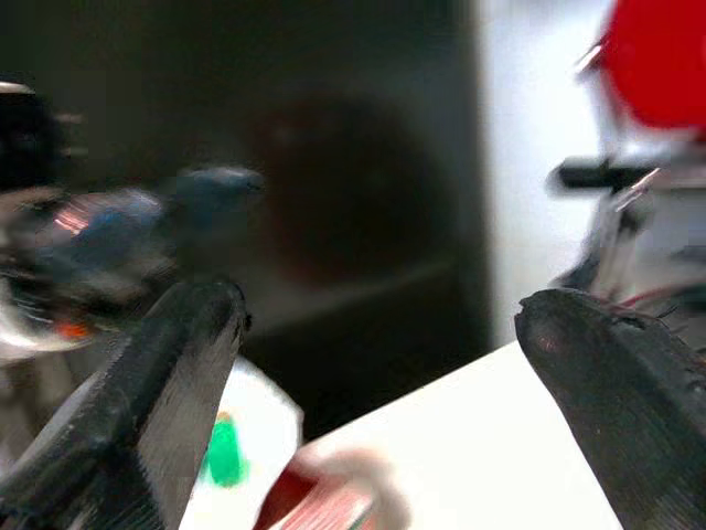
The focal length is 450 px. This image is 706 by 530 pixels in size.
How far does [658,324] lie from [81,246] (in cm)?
16.6

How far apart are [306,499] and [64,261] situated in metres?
0.20

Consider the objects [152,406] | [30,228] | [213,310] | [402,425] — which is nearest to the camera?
[152,406]

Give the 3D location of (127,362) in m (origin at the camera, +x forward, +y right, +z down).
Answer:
(0.064, -0.032, 0.015)

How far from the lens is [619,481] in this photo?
7.2 cm

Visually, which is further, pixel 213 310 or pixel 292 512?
pixel 292 512

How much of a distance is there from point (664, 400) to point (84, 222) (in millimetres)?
165

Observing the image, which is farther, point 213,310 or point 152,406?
point 213,310

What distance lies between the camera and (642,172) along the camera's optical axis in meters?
0.30

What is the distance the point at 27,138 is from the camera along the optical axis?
190mm

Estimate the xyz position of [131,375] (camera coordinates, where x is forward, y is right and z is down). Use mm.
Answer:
(61, -30, 16)

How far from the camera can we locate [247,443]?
0.612ft

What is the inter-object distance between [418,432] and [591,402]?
26.7cm

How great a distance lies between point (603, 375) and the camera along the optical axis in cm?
7.3

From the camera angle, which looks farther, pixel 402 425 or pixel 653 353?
pixel 402 425

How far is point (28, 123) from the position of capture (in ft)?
0.62

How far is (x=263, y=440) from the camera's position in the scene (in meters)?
0.19

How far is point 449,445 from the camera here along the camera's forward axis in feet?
1.00

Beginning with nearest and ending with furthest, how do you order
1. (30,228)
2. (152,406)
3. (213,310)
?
(152,406) < (213,310) < (30,228)

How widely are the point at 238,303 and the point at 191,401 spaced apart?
30mm

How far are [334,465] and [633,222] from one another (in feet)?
0.83

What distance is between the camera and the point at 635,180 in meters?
0.30

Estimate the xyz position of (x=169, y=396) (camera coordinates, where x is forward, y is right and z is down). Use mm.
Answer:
(63, -26, 19)
